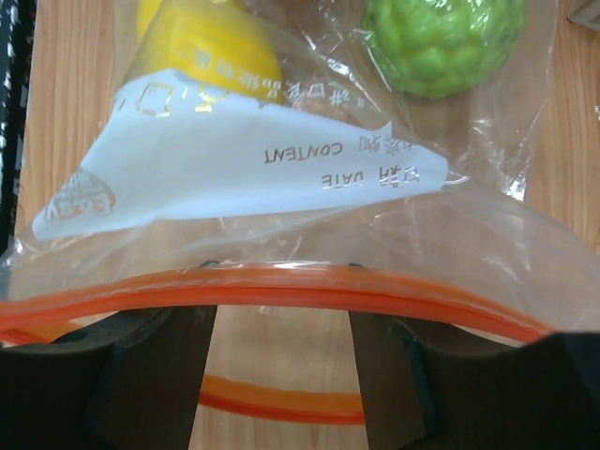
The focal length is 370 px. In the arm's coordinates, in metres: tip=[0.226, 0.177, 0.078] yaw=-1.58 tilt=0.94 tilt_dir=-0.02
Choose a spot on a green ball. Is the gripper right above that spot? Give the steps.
Green ball: pixel (436, 49)
Spot straight below the gripper: (281, 270)
Offset right in the image ≈ 0.077 m
Offset up in the image ≈ 0.111 m
Image right, in the arm's axes = (cos(yaw), sin(yaw)) = (cos(-1.58), sin(-1.58)) = (-0.009, -1.000)
Image up, in the arm's axes = (-sin(yaw), cos(yaw)) = (1.000, -0.009)
Move = offset right * image right + offset up * image up = 0.077 * (-0.009, -1.000) + 0.111 * (1.000, -0.009) = (0.110, -0.078) m
New position = tip + move = (0.226, 0.177) + (0.110, -0.078) = (0.336, 0.099) m
Length of the move = sqrt(0.110^2 + (-0.078)^2) = 0.135 m
Lined up (within 0.02 m)? 0.135 >= 0.02, so no
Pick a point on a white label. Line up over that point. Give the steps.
White label: pixel (186, 149)
Spot straight below the gripper: (281, 270)
Offset right in the image ≈ -0.032 m
Offset up in the image ≈ 0.042 m
Image right, in the arm's axes = (cos(yaw), sin(yaw)) = (cos(-1.58), sin(-1.58)) = (-0.009, -1.000)
Image up, in the arm's axes = (-sin(yaw), cos(yaw)) = (1.000, -0.009)
Move = offset right * image right + offset up * image up = -0.032 * (-0.009, -1.000) + 0.042 * (1.000, -0.009) = (0.042, 0.032) m
New position = tip + move = (0.226, 0.177) + (0.042, 0.032) = (0.268, 0.209) m
Length of the move = sqrt(0.042^2 + 0.032^2) = 0.053 m
Lined up to begin with (within 0.02 m)? 0.053 >= 0.02, so no
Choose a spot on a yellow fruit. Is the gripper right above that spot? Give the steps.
Yellow fruit: pixel (209, 39)
Spot straight below the gripper: (281, 270)
Offset right in the image ≈ -0.032 m
Offset up in the image ≈ 0.098 m
Image right, in the arm's axes = (cos(yaw), sin(yaw)) = (cos(-1.58), sin(-1.58)) = (-0.009, -1.000)
Image up, in the arm's axes = (-sin(yaw), cos(yaw)) = (1.000, -0.009)
Move = offset right * image right + offset up * image up = -0.032 * (-0.009, -1.000) + 0.098 * (1.000, -0.009) = (0.098, 0.031) m
New position = tip + move = (0.226, 0.177) + (0.098, 0.031) = (0.324, 0.208) m
Length of the move = sqrt(0.098^2 + 0.031^2) = 0.103 m
Lined up (within 0.02 m)? 0.103 >= 0.02, so no
